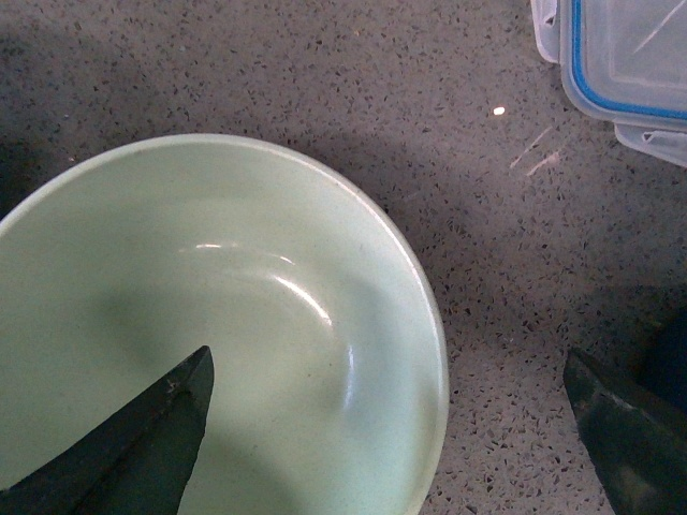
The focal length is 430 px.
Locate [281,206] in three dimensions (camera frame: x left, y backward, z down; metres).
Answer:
(0.020, -0.140, -0.018)

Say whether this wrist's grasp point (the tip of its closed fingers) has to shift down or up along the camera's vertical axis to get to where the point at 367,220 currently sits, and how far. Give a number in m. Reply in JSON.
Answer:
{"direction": "up", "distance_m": 0.034}

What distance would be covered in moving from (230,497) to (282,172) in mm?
114

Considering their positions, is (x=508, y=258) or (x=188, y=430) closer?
(x=188, y=430)

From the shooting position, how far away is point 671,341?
164 mm

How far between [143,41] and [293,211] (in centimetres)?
11.8

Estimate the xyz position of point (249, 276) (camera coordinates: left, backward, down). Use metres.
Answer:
(0.036, -0.165, 0.005)

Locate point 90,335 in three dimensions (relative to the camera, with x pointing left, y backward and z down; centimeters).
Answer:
(8.7, -14.5, 2.5)

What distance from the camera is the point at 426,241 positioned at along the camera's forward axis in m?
0.18

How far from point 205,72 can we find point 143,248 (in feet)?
0.28

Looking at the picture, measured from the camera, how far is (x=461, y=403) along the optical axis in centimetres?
16.7

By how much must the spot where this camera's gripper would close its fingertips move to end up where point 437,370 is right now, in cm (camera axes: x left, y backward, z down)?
(-1.7, -1.2, 0.6)

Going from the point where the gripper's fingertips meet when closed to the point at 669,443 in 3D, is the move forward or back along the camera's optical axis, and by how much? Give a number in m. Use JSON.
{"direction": "back", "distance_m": 0.028}

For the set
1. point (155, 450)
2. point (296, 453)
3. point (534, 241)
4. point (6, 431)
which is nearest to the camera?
point (155, 450)

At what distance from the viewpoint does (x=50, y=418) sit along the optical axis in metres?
0.13

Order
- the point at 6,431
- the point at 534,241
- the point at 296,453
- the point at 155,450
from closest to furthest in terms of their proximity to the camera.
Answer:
the point at 155,450 < the point at 6,431 < the point at 296,453 < the point at 534,241

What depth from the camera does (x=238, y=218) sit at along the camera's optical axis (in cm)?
15.1

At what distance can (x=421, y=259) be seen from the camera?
0.579 feet

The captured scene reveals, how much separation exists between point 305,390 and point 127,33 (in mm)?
172

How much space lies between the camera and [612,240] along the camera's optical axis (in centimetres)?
18.2

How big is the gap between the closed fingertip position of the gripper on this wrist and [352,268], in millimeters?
47

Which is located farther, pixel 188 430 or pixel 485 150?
pixel 485 150

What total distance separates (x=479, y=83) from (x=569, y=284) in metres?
0.10

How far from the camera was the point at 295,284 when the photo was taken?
16.7cm

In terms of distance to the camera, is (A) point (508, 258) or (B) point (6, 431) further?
(A) point (508, 258)

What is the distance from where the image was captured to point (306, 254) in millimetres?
157

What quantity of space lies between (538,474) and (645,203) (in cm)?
12.4
